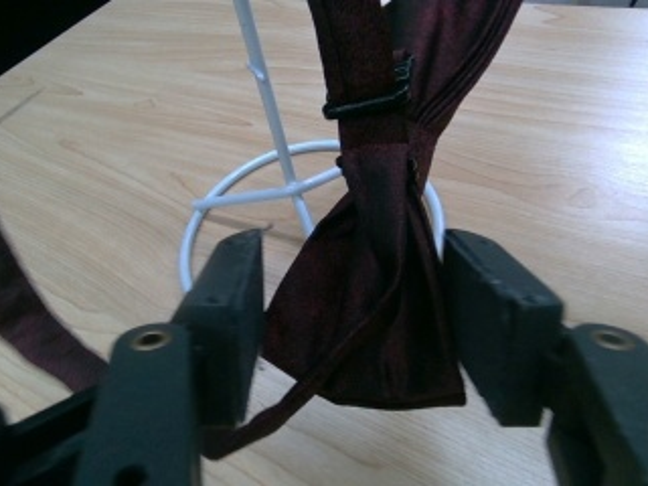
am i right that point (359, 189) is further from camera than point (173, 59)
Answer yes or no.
no
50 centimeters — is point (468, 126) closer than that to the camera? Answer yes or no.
yes
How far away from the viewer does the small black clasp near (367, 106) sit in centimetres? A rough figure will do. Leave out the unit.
8
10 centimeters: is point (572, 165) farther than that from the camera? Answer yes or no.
yes
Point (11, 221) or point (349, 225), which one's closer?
point (349, 225)
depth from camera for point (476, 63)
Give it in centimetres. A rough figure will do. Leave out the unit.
9
